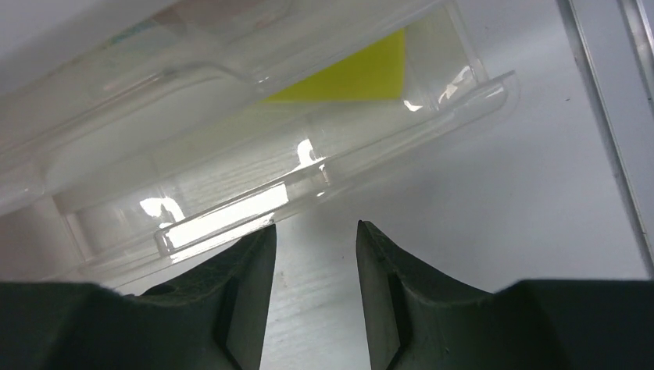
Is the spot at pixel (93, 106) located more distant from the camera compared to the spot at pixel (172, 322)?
yes
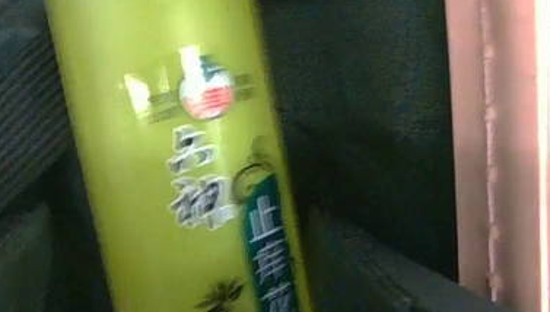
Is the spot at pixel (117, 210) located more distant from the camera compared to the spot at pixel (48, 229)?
no
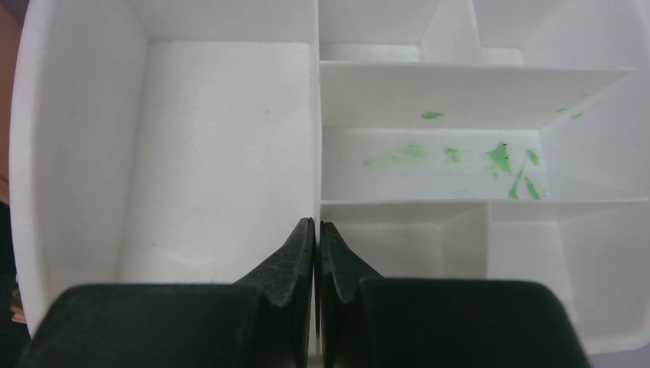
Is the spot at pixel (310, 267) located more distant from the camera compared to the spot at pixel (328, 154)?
no
